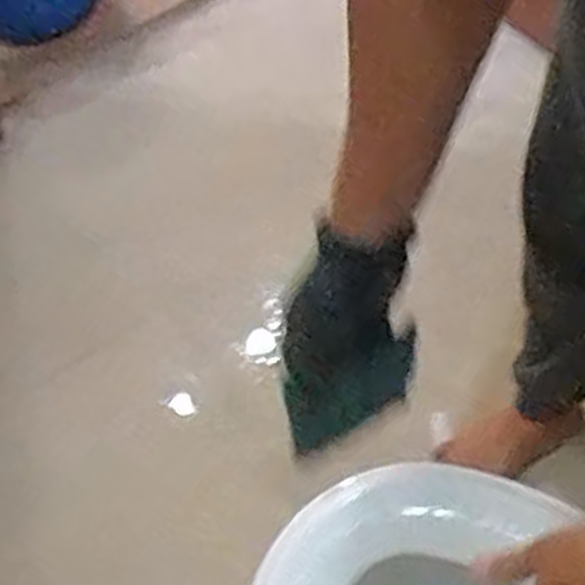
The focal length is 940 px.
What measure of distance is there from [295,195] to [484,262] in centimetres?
37.5

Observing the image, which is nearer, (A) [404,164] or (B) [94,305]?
(A) [404,164]

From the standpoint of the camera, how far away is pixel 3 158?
1404 mm

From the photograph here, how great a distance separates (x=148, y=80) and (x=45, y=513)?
64.8 cm

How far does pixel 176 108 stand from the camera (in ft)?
4.77

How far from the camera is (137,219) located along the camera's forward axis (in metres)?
1.41

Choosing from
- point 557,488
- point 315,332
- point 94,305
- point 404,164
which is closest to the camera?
point 404,164

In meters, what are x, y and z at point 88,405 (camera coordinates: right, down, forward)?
(-0.268, 0.152, 1.284)

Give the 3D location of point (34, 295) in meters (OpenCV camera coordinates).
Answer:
(-0.348, 0.007, 1.342)

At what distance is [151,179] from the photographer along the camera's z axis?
1430mm

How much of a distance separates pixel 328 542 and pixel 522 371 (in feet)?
1.15

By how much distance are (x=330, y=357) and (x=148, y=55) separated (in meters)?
0.97

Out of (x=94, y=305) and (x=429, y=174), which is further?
(x=94, y=305)

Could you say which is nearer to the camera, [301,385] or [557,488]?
[301,385]

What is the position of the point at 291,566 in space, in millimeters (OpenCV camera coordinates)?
(-1, 204, 691)

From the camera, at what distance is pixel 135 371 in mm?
1323

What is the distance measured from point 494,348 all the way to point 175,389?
0.46 meters

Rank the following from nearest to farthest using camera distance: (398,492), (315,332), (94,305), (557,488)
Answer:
(315,332), (398,492), (557,488), (94,305)

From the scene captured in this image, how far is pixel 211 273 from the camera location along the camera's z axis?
1383 mm

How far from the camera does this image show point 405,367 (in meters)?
0.67

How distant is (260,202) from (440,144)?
882 mm

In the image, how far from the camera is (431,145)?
1.755 ft

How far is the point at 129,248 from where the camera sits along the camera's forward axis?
4.580 feet
